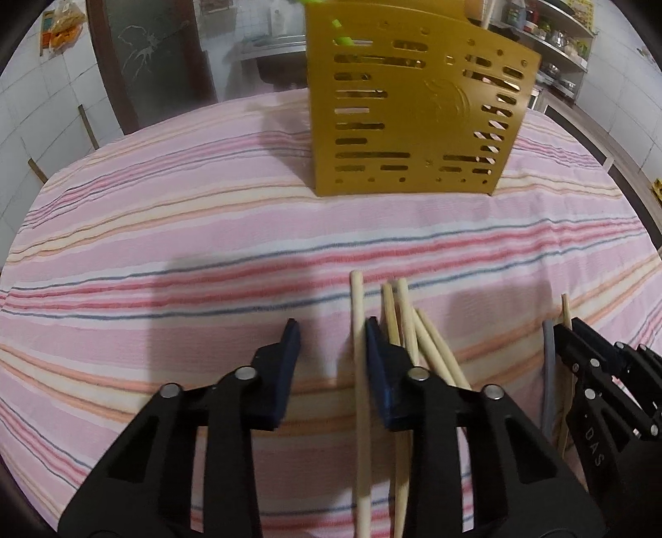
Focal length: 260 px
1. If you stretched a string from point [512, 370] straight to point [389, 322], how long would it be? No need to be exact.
78 millimeters
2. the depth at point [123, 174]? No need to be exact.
199 millimeters
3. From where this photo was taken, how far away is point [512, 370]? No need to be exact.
105 millimeters
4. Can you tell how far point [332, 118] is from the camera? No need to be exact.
130 millimeters
